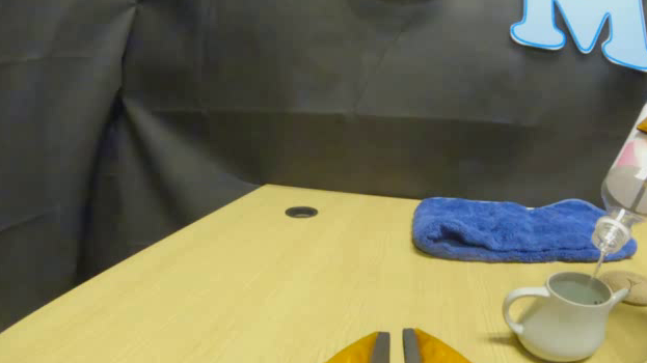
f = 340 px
From where this photo was taken, how far away is pixel (557, 183)?
Answer:
59 cm
Checking: how far is pixel (556, 76) from my camera right now?
Answer:
53 cm
How far away from the viewer does pixel (205, 196) sit?
Answer:
76 cm
From the camera, how far is pixel (458, 296)?
Answer:
33 cm
Please compare pixel (403, 160) and pixel (163, 333) and say which is nearer to the camera.
Answer:
Pixel (163, 333)
Between pixel (458, 296) and pixel (556, 76), how far is it?
Answer:
56 cm
How far off is pixel (497, 183) from whoever took this picture?
Answer:
63 cm
what is distance between pixel (163, 333) and pixel (403, 160)
Answer:
56 cm
